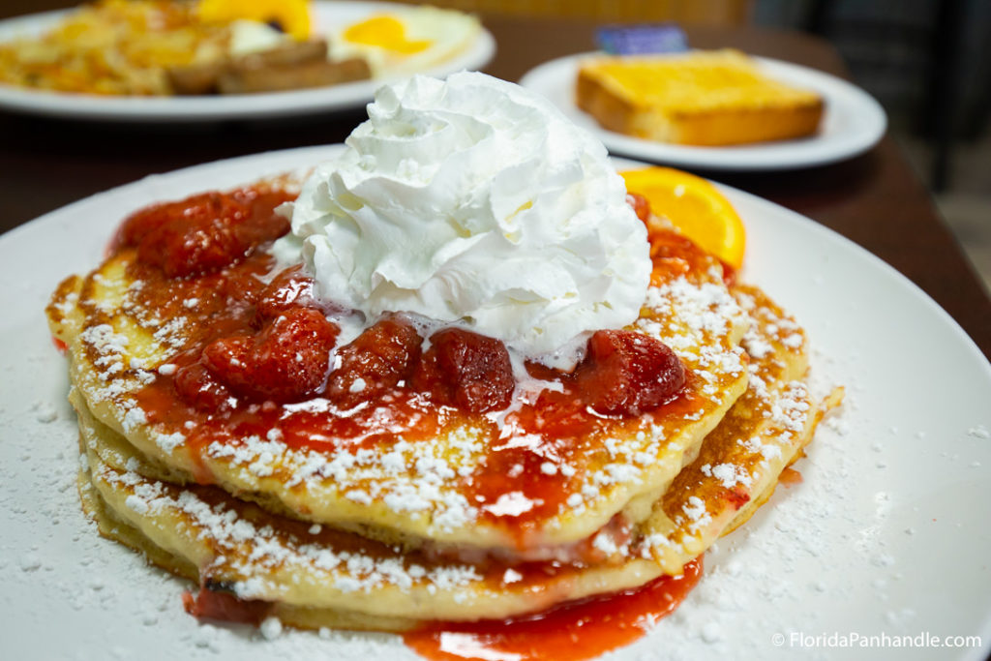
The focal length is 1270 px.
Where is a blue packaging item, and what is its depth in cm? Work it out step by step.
Location: (642, 39)
Opposite edges: (595, 40), (687, 38)
Size in pixels = √((687 - 595)² + (40 - 38)²) = 92 px
Real size ≈ 4.2 cm
Distance from the camera = focal length × real size / size in pixels = 1270 × 4.2 / 92 = 58.0 cm
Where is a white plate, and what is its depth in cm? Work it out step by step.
Location: (820, 149)
Opposite edges: (523, 83), (882, 131)
Size in pixels = √((882 - 523)² + (131 - 83)²) = 362 px
Real size ≈ 14.4 cm
Distance from the camera = focal length × real size / size in pixels = 1270 × 14.4 / 362 = 50.5 cm
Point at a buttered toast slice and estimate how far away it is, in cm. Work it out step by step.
Location: (695, 98)
Opposite edges: (576, 88), (822, 112)
Size in pixels = √((822 - 576)² + (112 - 88)²) = 247 px
Real size ≈ 9.9 cm
Distance from the camera = focal length × real size / size in pixels = 1270 × 9.9 / 247 = 50.9 cm
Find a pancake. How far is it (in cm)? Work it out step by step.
Location: (421, 577)
Opposite edges: (106, 535), (808, 440)
Size in pixels = √((808 - 106)² + (535 - 440)²) = 708 px
Real size ≈ 17.1 cm
Distance from the camera = focal length × real size / size in pixels = 1270 × 17.1 / 708 = 30.7 cm
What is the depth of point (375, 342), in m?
0.319
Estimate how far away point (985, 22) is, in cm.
80.3
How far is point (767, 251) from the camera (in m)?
0.403
